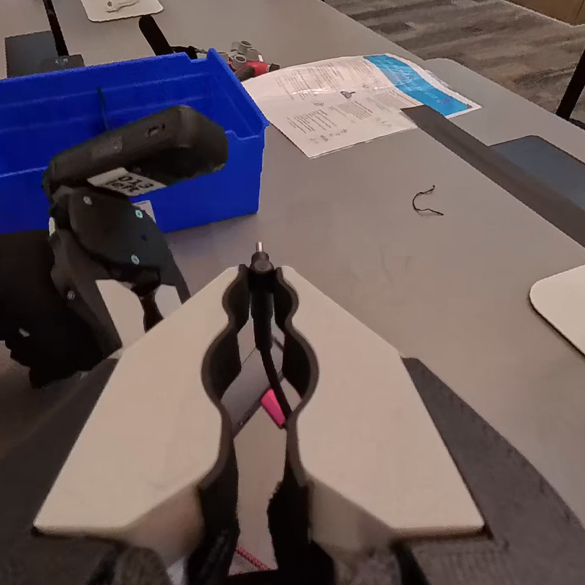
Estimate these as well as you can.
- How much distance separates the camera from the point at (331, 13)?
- Approx. 103.2 centimetres.
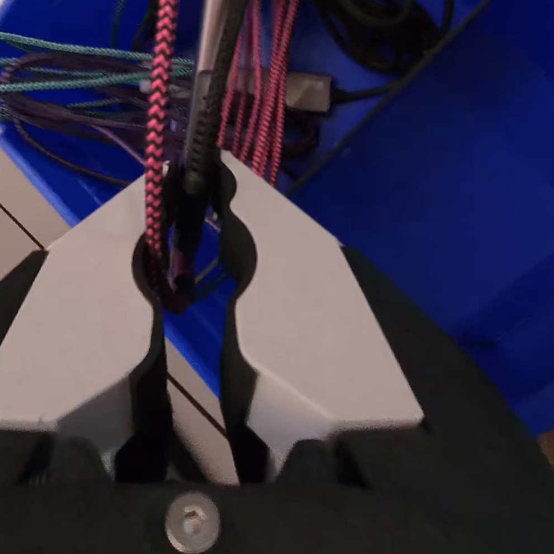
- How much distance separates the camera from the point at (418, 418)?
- Approx. 7.2 centimetres.
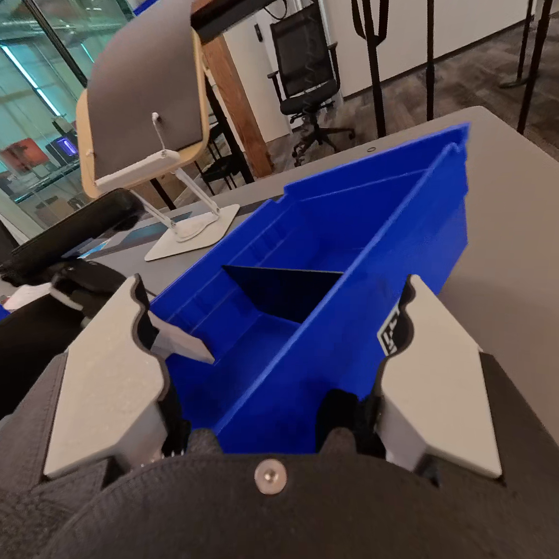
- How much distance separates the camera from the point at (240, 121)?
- Approx. 263.3 centimetres.
